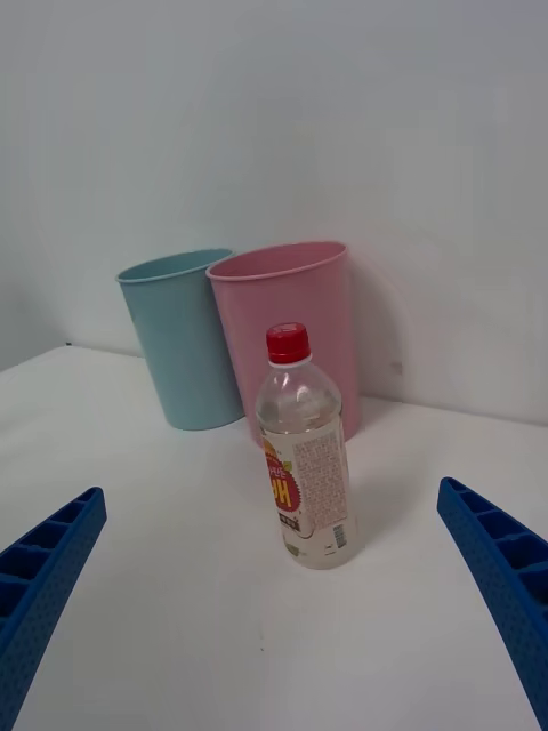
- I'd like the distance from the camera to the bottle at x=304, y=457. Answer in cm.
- The camera is 33.7 cm from the bottle at x=304, y=457.
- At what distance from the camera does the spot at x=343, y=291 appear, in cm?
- Roughly 48.2 cm from the viewpoint.
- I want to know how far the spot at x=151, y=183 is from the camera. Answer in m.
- Close to 0.712 m.
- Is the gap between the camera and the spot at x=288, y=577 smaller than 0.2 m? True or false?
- false
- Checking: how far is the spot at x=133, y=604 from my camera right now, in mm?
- Roughly 382 mm.
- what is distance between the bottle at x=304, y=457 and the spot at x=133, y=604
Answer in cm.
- Roughly 20.3 cm.
